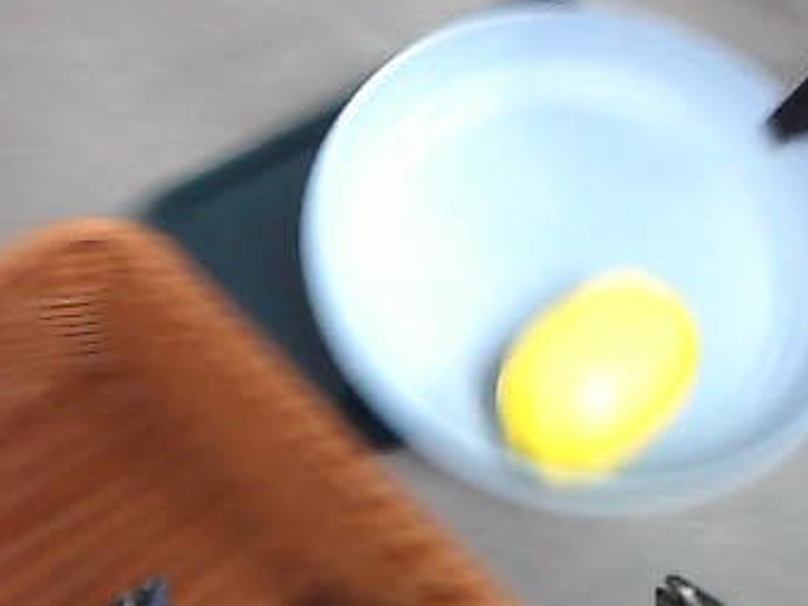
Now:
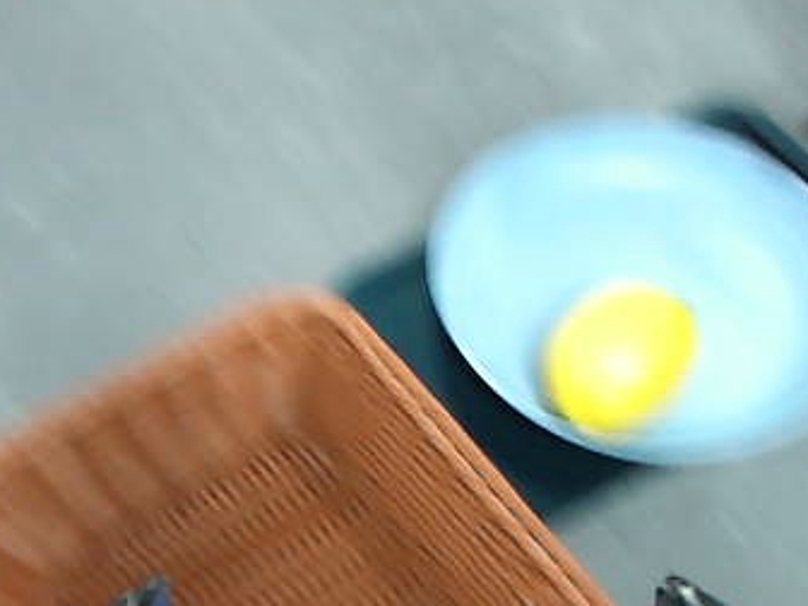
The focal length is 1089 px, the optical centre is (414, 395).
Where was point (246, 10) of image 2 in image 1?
out of view
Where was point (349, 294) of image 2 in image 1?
[155, 220]
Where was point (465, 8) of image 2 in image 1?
out of view
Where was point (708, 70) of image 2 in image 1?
out of view
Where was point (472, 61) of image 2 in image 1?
out of view
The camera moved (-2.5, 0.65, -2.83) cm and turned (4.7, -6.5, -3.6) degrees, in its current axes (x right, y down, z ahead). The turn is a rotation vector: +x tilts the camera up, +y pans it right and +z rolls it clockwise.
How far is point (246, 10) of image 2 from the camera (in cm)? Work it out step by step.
Match in image 1: out of view, so can't triangulate
Depth by eye ~ 67.0 cm
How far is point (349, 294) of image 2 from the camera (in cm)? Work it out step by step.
Match in image 1: (155, 220)
Lens distortion: small
With the camera's turn undone = (155, 220) rotated by (-4.7, 6.5, 3.6) degrees = (293, 302)
Shift in x = 293 - 349 = -56 px
Pixels from centre = 293 - 414 = -121 px
Depth = (focal length * move right - pixels from centre * move ahead) / shift = (1089 * (-2.5) - (-121) * (-2.83)) / (-56) = (-2722.5 - 342.43) / (-56) = -3064.93 / (-56) = 54.7 cm
